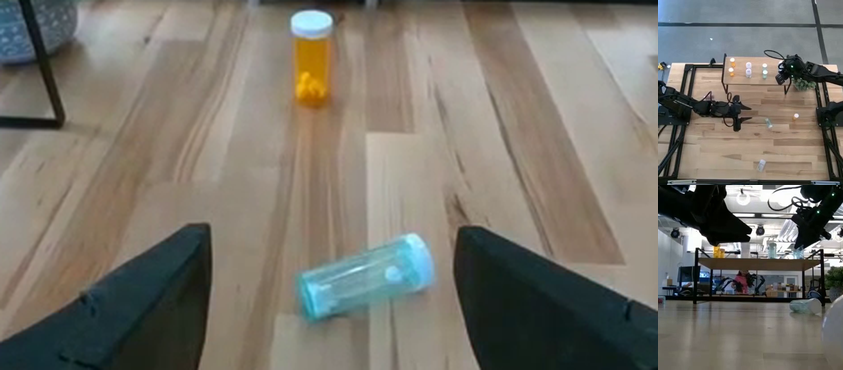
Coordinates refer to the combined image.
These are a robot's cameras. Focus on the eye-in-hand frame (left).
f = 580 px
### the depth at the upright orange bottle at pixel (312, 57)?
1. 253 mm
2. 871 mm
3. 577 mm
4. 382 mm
4.

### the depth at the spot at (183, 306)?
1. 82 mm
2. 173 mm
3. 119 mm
1.

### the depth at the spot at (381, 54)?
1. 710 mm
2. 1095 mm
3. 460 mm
3.

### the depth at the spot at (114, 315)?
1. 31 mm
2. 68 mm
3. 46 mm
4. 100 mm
2.

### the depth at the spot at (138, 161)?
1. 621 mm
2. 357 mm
2.

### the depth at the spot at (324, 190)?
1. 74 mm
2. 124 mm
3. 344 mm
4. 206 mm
3.

